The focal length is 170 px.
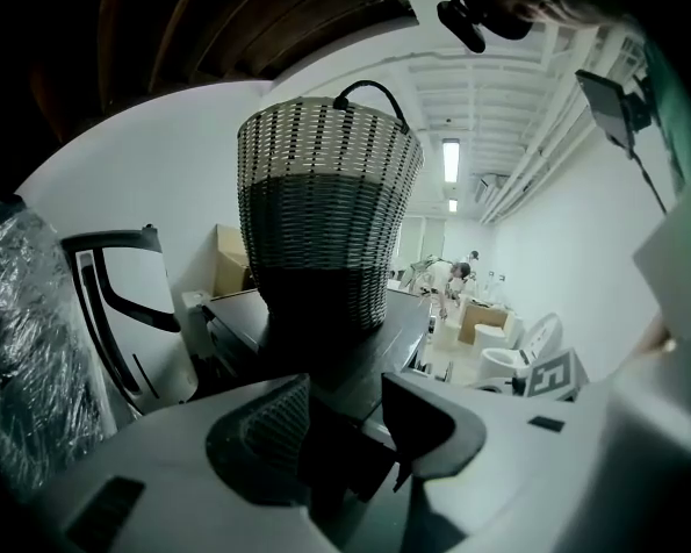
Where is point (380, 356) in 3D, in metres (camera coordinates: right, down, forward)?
(0.060, 0.137, 0.280)

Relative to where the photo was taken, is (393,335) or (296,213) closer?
(296,213)

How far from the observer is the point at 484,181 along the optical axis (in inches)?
89.22

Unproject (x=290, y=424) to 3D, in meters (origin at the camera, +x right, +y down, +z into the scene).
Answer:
(-0.027, 0.074, 0.068)

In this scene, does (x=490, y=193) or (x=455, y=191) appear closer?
(x=490, y=193)

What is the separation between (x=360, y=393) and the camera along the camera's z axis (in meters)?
0.198

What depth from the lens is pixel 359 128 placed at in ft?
0.779

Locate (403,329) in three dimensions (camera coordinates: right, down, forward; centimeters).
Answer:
(13.6, 12.3, 38.5)

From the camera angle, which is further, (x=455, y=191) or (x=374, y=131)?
(x=455, y=191)

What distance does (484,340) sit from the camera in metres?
1.907

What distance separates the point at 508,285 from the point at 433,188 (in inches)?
92.89

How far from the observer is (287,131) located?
225 mm

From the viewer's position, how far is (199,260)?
1.013 meters

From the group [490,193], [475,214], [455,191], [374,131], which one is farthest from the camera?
[475,214]

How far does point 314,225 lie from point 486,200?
13.042ft

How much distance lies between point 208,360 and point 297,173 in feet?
3.885

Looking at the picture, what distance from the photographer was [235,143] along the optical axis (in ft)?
3.488

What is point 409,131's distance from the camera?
26.9cm

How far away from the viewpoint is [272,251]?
289 mm

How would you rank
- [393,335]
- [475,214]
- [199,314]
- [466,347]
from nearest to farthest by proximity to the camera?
[393,335], [199,314], [466,347], [475,214]

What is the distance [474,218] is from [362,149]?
4991mm

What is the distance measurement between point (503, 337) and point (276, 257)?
109.47 inches

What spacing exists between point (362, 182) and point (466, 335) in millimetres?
2968
